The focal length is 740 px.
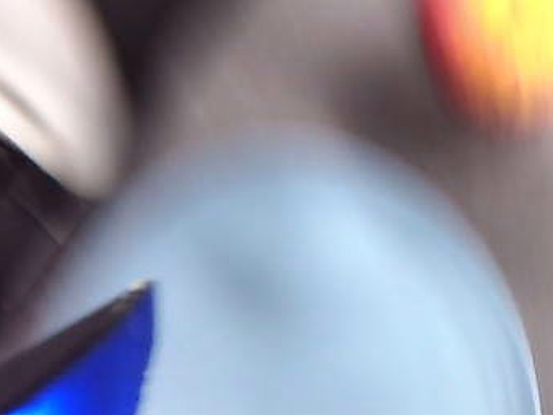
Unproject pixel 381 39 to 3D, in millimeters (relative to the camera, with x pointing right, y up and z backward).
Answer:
(45, 73, -314)

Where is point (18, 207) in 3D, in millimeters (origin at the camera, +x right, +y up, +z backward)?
(-113, 1, -347)

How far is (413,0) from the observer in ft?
1.023

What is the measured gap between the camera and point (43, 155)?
1.100ft

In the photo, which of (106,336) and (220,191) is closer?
(106,336)

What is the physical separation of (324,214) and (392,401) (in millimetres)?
76

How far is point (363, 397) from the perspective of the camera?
274 mm

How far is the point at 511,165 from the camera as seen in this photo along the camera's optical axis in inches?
11.01

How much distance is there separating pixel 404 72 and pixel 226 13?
92mm

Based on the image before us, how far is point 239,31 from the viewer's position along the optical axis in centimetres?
34.1

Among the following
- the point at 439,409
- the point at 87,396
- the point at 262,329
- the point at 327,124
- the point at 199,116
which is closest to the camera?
the point at 87,396

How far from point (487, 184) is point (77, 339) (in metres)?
0.217

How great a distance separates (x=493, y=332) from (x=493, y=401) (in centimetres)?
2.4

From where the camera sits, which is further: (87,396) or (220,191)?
(220,191)

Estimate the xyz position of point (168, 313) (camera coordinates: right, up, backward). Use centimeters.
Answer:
(-4.3, -4.3, -31.3)

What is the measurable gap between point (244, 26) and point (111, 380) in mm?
265

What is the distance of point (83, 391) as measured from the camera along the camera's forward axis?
89mm

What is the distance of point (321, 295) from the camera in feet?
0.942

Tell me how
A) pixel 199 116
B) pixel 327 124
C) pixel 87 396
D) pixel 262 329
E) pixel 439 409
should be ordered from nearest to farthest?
pixel 87 396 < pixel 439 409 < pixel 262 329 < pixel 327 124 < pixel 199 116

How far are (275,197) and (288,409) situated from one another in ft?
0.271

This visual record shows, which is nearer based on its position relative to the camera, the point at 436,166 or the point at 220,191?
the point at 436,166

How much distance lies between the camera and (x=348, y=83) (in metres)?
0.315

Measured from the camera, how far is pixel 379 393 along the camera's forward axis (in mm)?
274
